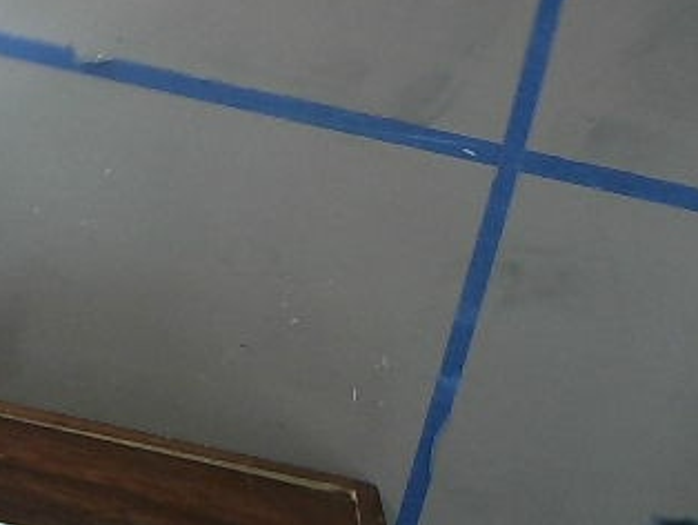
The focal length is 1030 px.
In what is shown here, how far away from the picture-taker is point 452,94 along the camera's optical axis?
436 millimetres

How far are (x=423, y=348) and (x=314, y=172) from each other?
0.09 meters

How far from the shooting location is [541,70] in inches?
17.13

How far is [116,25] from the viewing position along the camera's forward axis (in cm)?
42.0

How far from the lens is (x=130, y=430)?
18.45 inches

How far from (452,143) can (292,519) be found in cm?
17.0

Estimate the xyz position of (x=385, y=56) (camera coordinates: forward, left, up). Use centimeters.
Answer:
(43.0, -1.6, 8.7)

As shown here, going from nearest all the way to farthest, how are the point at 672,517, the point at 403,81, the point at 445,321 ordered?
the point at 403,81 → the point at 445,321 → the point at 672,517

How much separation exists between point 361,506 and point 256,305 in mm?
97

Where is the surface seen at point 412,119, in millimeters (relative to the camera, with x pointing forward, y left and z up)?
(438, -27, 61)

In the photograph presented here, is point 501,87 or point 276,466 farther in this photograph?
point 276,466

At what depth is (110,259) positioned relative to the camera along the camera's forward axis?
44.9 centimetres

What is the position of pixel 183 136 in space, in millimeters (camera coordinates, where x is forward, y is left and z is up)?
(435, 71, 54)

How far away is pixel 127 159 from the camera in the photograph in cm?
43.7

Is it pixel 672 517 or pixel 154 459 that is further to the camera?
pixel 672 517

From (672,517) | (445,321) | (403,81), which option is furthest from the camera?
(672,517)

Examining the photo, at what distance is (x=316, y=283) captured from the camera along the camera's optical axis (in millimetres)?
457

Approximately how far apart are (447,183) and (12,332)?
20.5 cm

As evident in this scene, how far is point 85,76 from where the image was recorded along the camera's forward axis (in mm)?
426

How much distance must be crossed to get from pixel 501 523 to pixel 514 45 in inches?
8.60

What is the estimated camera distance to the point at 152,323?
45.8 centimetres

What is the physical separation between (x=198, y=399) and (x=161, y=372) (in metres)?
0.02

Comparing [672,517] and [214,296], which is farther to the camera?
[672,517]
